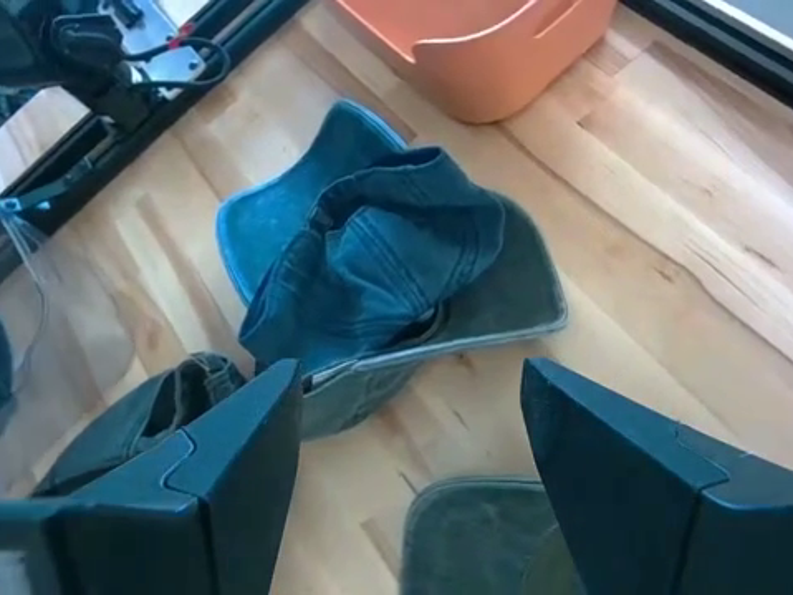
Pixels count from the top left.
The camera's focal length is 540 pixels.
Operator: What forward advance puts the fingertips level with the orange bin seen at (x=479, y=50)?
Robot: 0.264m
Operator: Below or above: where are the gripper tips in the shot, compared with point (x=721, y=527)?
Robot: Above
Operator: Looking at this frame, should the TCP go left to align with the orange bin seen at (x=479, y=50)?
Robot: No
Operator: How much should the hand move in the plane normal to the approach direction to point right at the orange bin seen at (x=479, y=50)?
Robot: 0.055m right, then 0.082m up
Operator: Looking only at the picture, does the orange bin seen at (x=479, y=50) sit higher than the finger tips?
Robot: Yes
